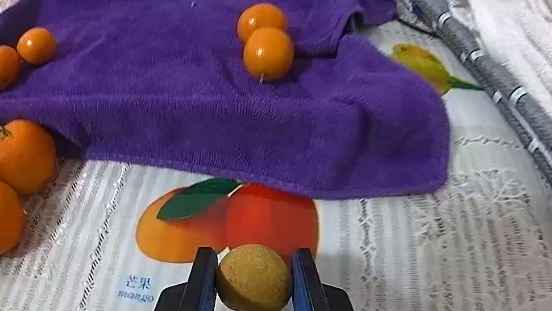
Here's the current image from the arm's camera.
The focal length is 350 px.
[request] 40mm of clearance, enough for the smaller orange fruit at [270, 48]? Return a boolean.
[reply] True
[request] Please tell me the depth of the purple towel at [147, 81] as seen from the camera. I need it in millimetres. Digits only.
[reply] 218
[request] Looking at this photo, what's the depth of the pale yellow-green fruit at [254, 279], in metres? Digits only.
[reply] 0.102
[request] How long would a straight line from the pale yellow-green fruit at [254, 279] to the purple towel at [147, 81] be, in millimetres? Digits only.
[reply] 163
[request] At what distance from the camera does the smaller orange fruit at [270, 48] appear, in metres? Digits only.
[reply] 0.191
